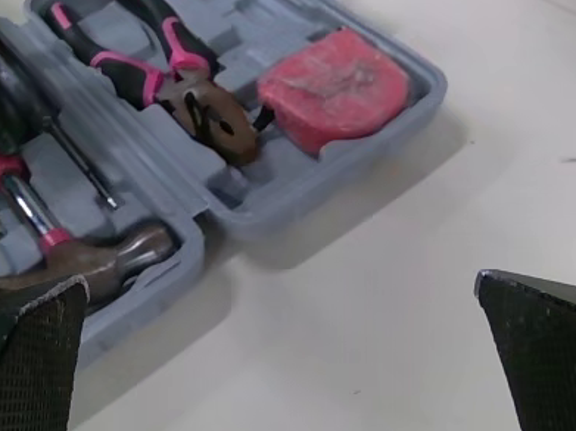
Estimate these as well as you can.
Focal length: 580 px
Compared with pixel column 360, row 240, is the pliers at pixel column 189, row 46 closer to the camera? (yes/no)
no

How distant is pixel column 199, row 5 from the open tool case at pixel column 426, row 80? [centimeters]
12.5

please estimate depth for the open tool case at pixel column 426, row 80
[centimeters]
26.2

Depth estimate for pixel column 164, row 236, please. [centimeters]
21.5

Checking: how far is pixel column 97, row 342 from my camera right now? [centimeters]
19.4

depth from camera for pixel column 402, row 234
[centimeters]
23.8

